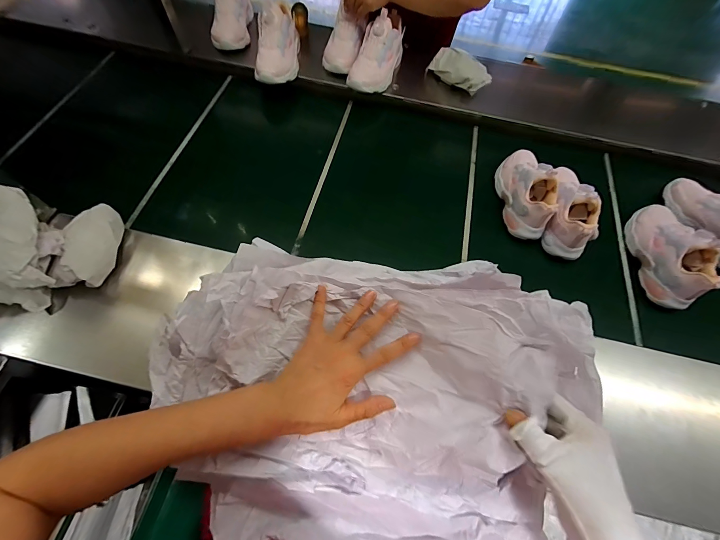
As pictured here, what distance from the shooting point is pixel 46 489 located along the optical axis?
0.243 m

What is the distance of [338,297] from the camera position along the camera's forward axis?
1.173 ft

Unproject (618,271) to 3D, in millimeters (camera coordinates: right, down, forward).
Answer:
(505, 3, 615)

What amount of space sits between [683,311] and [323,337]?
654 millimetres

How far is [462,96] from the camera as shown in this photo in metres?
0.794

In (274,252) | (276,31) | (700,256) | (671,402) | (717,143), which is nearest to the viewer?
(274,252)

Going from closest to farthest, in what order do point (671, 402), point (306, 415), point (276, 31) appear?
point (306, 415), point (671, 402), point (276, 31)

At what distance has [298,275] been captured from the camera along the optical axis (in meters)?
0.348

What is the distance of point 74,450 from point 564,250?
2.343ft

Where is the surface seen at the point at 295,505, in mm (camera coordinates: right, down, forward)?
(-70, 257, 344)

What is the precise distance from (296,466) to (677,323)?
0.674 metres

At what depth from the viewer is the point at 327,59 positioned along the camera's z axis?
752mm

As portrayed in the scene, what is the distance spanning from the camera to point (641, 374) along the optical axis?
506mm

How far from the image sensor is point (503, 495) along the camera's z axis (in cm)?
30.5

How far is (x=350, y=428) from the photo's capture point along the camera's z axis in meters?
0.324

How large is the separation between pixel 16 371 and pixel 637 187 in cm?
144.6

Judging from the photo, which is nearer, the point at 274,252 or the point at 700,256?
the point at 274,252

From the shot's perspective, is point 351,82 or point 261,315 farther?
point 351,82

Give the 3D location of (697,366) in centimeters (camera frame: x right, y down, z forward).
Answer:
(53.3, 15.3, 49.8)

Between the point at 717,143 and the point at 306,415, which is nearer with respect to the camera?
the point at 306,415

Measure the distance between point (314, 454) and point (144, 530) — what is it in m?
1.093

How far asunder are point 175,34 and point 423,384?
0.943m

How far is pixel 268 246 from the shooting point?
0.381 metres
